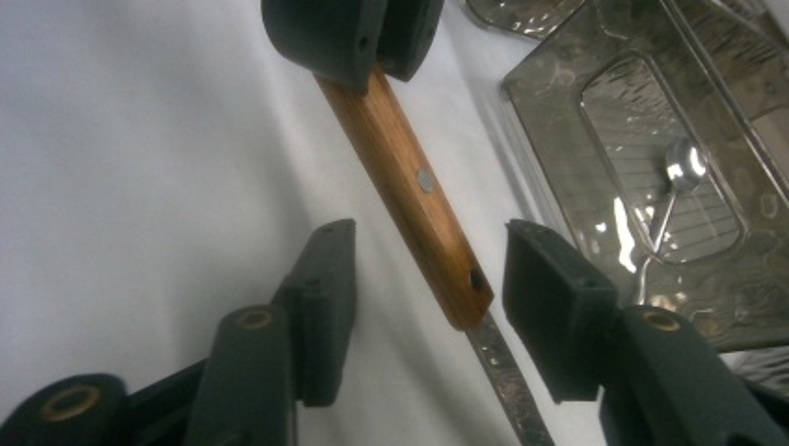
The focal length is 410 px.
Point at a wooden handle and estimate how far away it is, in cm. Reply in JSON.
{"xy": [371, 116], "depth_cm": 8.9}
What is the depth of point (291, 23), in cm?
7.7
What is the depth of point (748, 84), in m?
0.320
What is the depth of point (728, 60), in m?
0.288
